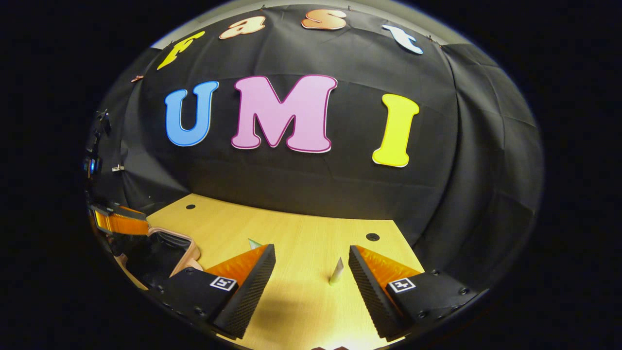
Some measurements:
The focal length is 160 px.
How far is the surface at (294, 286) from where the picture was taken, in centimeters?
Looks like 31.6 cm.
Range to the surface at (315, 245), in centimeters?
It's about 50.7 cm away.
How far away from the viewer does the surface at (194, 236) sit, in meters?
Looks like 0.424 m.
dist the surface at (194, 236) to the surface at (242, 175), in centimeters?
About 35.7 cm.
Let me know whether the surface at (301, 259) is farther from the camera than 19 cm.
Yes.
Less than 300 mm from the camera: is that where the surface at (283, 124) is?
No.
